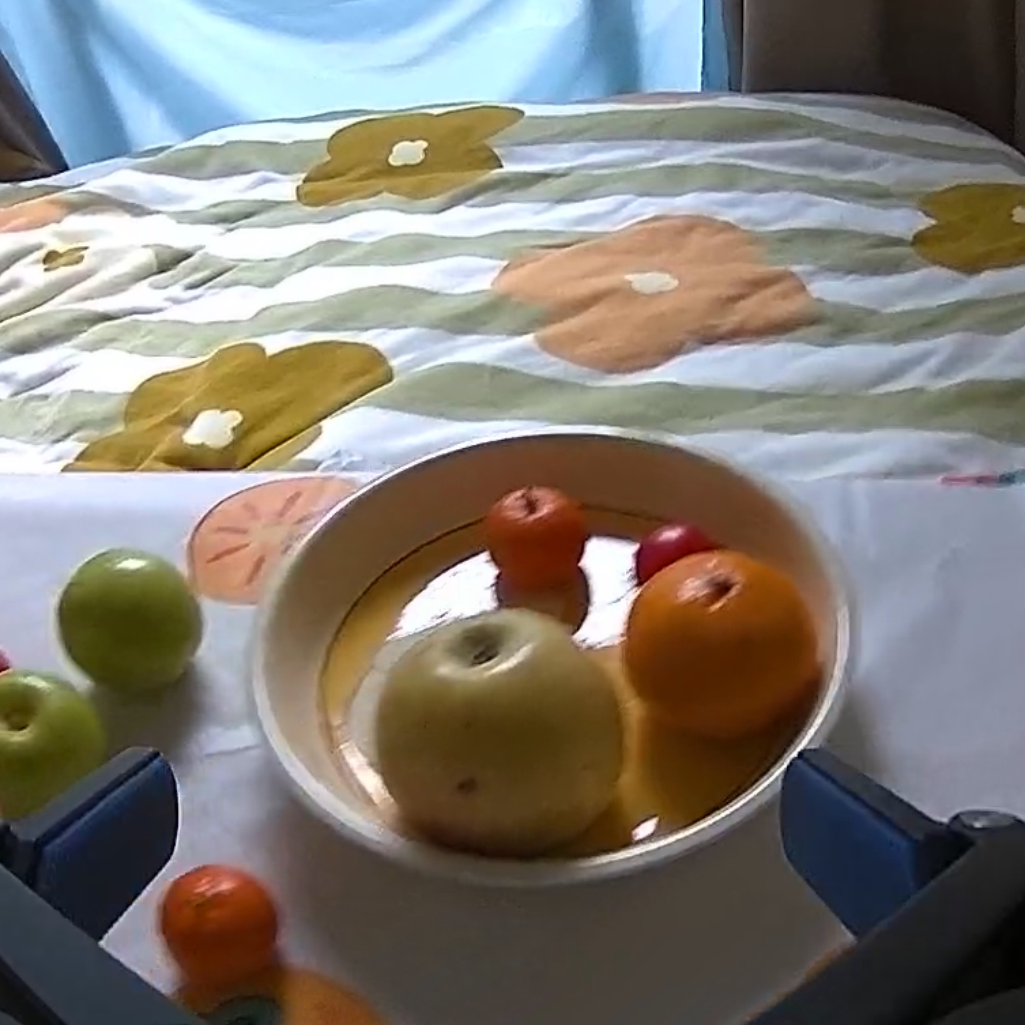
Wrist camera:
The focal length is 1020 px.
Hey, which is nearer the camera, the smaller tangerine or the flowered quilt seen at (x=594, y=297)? smaller tangerine
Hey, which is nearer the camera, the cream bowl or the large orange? large orange
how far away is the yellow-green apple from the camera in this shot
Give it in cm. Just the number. 26.2
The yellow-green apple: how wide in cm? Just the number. 7.0
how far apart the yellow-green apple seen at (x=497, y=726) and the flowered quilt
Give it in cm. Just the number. 69.8
